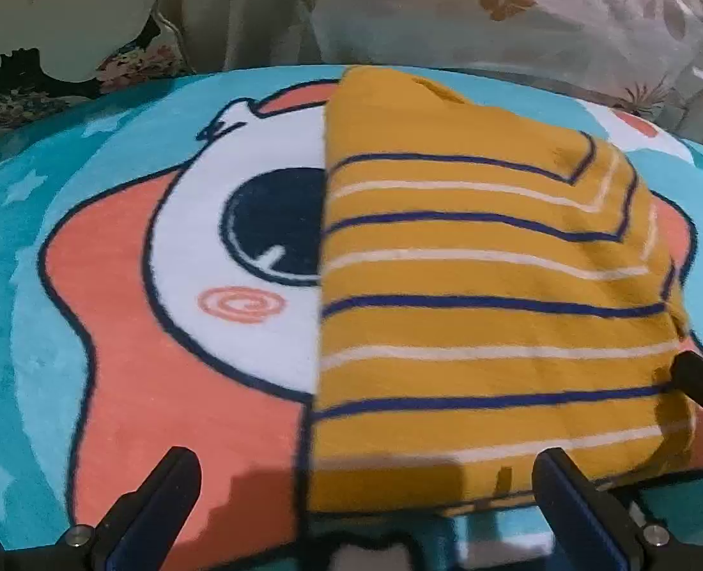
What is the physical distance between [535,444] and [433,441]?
0.04m

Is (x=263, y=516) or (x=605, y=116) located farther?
(x=605, y=116)

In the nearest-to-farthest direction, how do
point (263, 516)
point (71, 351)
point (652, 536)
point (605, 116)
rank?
1. point (652, 536)
2. point (263, 516)
3. point (71, 351)
4. point (605, 116)

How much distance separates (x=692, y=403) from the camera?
141 millimetres

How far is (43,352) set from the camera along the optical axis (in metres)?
0.20

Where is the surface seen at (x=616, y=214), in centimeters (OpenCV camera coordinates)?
(16.1, -4.9, 20.0)

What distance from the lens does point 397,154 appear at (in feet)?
0.66

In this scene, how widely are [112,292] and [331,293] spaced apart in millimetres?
153

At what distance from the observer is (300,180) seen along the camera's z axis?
0.860ft

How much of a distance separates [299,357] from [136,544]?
5.49 inches

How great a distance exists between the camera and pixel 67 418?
17.7cm

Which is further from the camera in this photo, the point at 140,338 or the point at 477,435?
the point at 140,338

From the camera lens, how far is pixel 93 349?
20.0 centimetres

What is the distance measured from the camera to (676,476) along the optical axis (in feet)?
0.52

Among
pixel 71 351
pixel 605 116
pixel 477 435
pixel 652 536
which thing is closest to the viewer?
pixel 652 536

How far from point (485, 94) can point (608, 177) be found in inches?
6.53

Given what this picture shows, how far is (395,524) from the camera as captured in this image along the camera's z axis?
157 millimetres

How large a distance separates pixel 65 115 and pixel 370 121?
1.167 feet

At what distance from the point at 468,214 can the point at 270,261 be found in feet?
0.38

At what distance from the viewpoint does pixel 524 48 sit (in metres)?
0.31

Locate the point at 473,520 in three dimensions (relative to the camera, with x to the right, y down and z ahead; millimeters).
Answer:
(58, 111, 157)

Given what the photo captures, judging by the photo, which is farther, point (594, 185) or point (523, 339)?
point (594, 185)

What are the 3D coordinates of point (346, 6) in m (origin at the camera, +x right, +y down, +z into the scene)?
(-0.007, -0.267, 0.305)
